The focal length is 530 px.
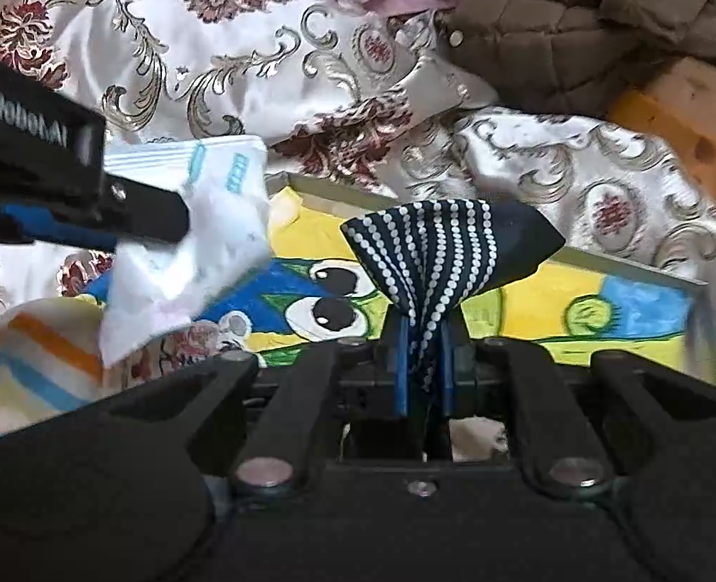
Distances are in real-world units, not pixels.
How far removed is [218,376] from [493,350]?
0.050m

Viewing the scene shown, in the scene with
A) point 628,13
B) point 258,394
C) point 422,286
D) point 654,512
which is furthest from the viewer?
point 628,13

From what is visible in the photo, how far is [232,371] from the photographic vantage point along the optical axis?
89 mm

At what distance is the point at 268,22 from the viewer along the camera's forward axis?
47.5 centimetres

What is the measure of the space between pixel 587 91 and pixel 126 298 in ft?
1.809

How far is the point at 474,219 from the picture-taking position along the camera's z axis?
13.3 centimetres

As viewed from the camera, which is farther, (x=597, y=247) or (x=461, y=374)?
(x=597, y=247)

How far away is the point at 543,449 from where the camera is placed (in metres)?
0.063

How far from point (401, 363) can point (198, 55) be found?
0.426m

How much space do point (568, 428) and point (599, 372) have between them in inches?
0.81

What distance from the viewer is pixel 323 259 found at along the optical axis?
1.228ft

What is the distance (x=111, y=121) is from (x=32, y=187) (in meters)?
0.314

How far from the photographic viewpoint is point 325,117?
0.465 meters

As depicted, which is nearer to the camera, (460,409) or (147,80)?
(460,409)

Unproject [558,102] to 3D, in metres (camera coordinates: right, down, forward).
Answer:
(0.236, -0.220, 0.570)

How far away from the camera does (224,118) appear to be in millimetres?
431

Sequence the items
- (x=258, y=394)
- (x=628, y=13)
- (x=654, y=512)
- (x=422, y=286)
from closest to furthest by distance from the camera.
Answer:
(x=654, y=512), (x=258, y=394), (x=422, y=286), (x=628, y=13)

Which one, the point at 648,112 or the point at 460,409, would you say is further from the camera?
the point at 648,112

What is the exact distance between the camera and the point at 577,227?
405 millimetres

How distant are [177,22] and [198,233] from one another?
341mm

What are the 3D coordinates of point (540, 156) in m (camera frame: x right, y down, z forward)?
(0.171, -0.124, 0.469)

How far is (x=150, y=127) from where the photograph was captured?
41.3 cm

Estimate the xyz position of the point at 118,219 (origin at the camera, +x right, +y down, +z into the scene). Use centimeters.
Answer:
(-8.3, -2.2, 17.0)
